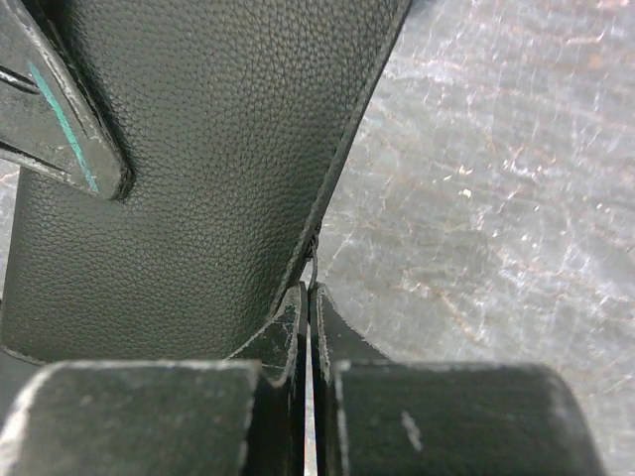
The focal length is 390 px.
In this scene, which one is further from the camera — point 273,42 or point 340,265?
point 340,265

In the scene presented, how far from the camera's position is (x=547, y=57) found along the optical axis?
0.412 metres

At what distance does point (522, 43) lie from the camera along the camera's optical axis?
16.56 inches

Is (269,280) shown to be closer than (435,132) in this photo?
Yes

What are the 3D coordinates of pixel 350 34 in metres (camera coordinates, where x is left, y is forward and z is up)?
(-0.010, 0.109, 0.058)

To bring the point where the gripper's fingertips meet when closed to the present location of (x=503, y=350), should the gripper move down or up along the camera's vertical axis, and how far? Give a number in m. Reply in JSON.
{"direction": "down", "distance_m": 0.070}

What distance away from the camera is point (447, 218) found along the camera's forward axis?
1.171ft

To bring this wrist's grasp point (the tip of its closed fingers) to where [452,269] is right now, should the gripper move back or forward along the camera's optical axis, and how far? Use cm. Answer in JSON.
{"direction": "forward", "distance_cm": 19.1}

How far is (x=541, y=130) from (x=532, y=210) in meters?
0.090

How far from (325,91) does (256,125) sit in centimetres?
2.3

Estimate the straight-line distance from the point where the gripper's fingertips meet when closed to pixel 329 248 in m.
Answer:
0.208

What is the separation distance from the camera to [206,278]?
0.453ft

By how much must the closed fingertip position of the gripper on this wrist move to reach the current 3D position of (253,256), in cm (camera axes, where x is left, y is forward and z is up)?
(2.0, -1.5, 1.5)

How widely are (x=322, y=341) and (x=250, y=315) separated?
0.192ft

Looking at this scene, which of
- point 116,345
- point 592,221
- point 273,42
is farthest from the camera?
point 592,221

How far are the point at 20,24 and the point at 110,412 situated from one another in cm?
12.4

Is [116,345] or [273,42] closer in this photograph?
[273,42]

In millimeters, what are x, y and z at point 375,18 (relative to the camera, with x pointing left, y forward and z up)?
(-17, 108, 62)

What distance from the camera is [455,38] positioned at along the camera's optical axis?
0.430 meters

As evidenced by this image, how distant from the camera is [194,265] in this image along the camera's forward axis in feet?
0.448

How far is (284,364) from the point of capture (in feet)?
0.249

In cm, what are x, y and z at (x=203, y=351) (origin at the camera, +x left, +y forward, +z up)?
(4.3, 14.8, -4.3)

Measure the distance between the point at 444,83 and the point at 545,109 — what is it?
104 mm

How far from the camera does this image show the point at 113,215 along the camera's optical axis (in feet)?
0.440

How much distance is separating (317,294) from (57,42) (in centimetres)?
10.9

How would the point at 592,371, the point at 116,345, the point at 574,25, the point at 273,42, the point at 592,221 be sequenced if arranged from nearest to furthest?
the point at 273,42 → the point at 116,345 → the point at 592,371 → the point at 592,221 → the point at 574,25

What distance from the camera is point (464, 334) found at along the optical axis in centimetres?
32.0
